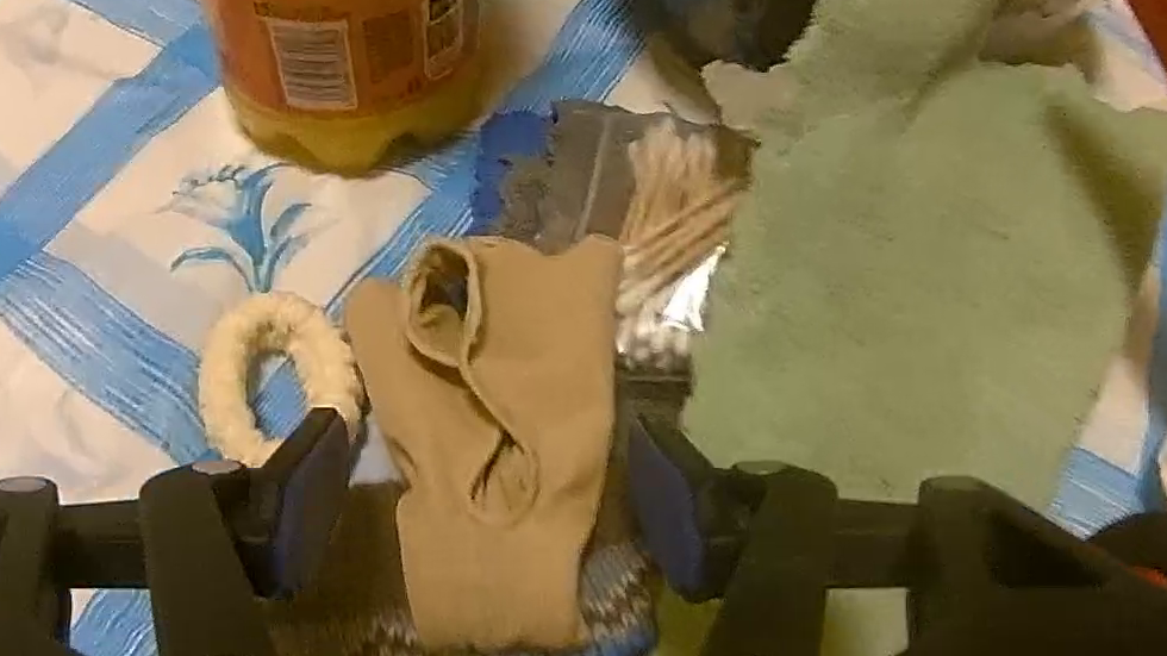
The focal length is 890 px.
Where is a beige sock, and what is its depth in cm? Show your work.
Position in the image: (490, 401)
Edge pixels: (388, 444), (609, 444)
Size in pixels = 609 - 388 = 221 px
Actual size ~ 4.4 cm
Depth = focal length * actual size / size in pixels = 890 * 4.4 / 221 = 17.7 cm
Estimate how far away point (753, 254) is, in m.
0.184
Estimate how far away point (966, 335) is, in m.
0.197
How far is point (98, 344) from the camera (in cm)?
22.3
